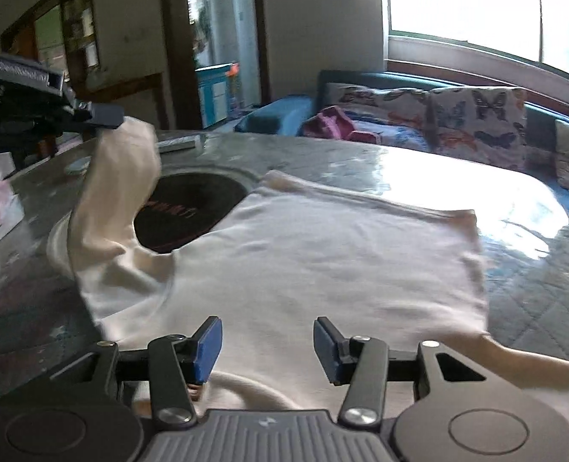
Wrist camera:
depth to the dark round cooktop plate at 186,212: 397 millimeters
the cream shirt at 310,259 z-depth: 293 millimeters
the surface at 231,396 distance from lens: 168 millimeters
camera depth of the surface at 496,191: 431 millimeters
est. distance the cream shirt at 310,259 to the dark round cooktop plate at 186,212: 190 millimeters
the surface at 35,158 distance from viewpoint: 3363 millimeters
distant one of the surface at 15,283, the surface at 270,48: The surface at 270,48
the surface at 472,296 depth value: 238 millimeters
